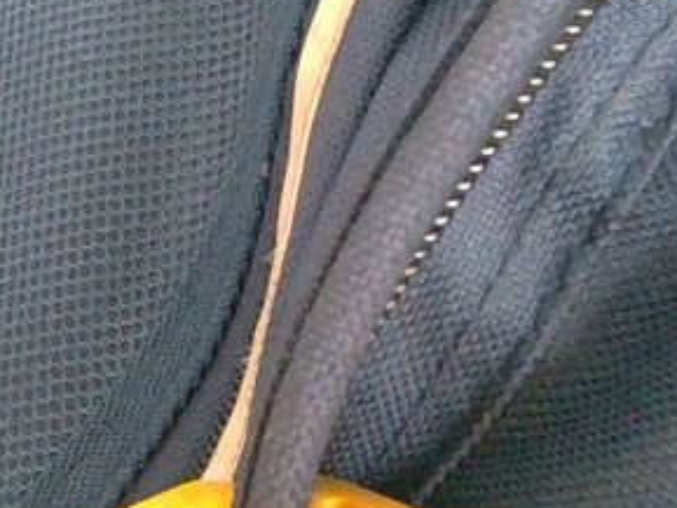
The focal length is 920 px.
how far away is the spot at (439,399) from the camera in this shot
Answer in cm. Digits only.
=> 8.6
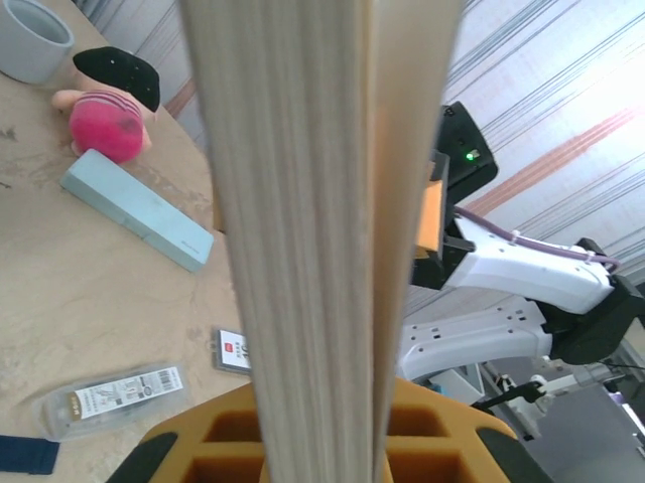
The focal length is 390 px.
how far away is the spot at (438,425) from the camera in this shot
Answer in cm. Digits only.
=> 6.5
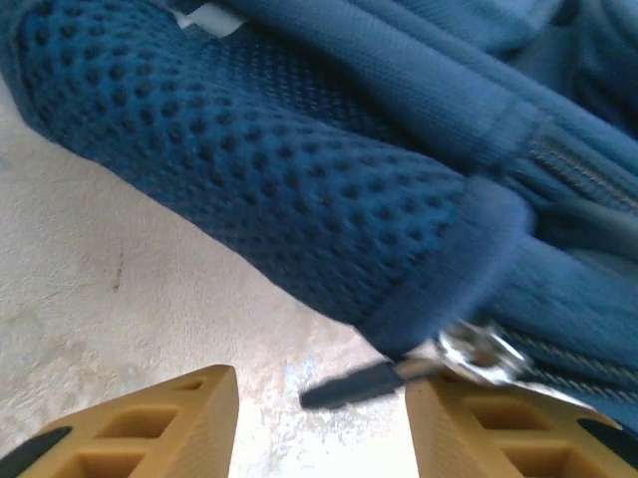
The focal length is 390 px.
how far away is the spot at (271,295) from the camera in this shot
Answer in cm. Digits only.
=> 16.0
